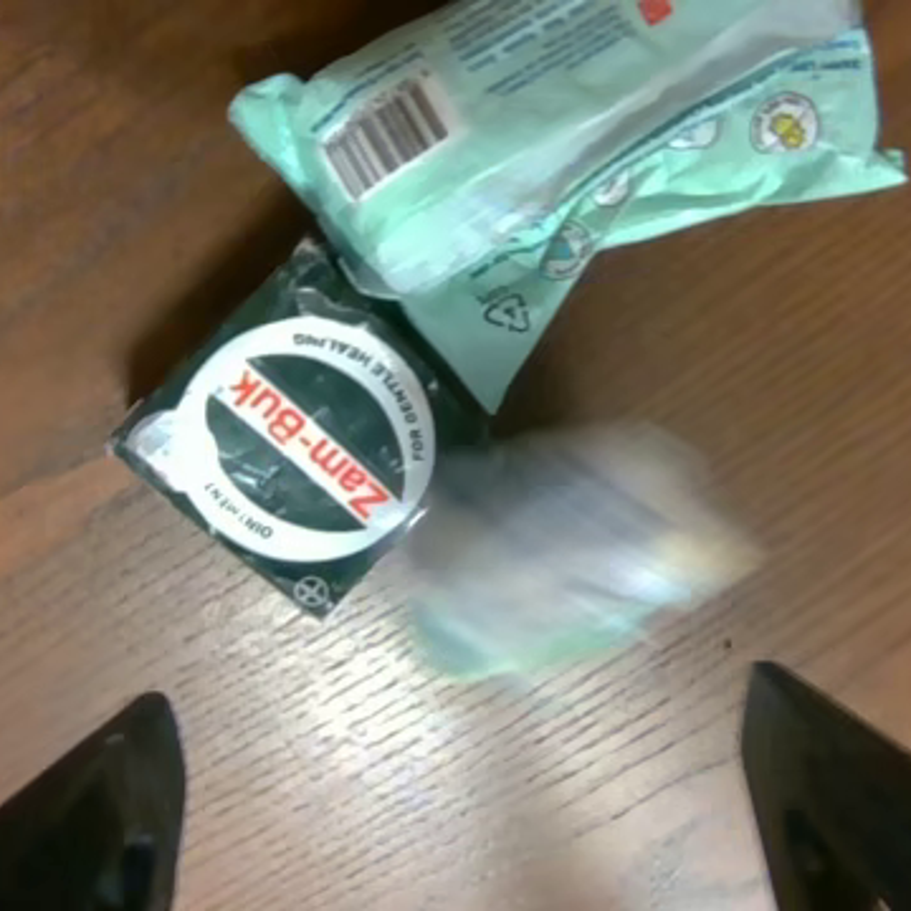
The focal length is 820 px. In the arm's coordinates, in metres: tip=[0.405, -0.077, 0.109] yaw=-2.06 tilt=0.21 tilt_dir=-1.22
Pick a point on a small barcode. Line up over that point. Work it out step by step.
Small barcode: at (393, 130)
Where the gripper would land: (387, 510)
Gap right in the picture ≈ 0.002 m
Gap up in the picture ≈ 0.075 m
Picture right, in the arm's axes = (cos(yaw), sin(yaw)) = (cos(-2.06), sin(-2.06)) = (-0.470, -0.883)
Picture up, in the arm's axes = (-sin(yaw), cos(yaw)) = (0.883, -0.470)
Move = gap right × picture right + gap up × picture up = 0.002 × (-0.470, -0.883) + 0.075 × (0.883, -0.470) = (0.065, -0.037) m
New position = tip + move = (0.405, -0.077) + (0.065, -0.037) = (0.470, -0.114) m
Distance to move = √(0.065² + (-0.037)²) = 0.075 m
Lined up before the move (within 0.02 m)? 0.075 ≥ 0.02, so no
